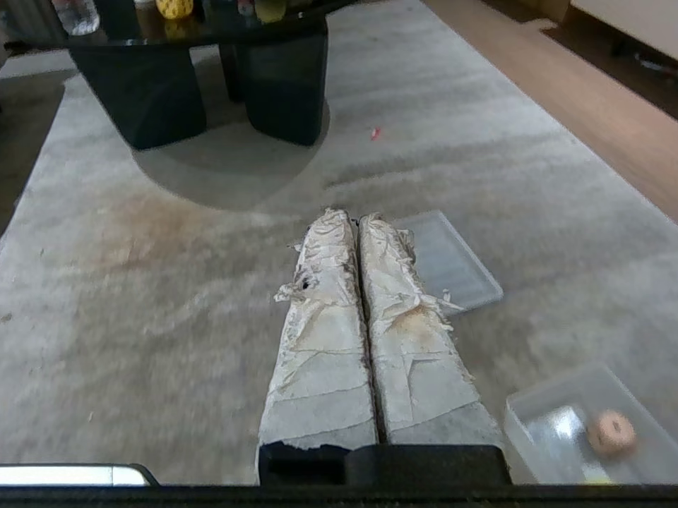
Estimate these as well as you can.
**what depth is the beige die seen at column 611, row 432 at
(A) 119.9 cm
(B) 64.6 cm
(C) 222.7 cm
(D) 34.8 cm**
B

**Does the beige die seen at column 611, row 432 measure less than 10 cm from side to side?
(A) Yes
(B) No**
A

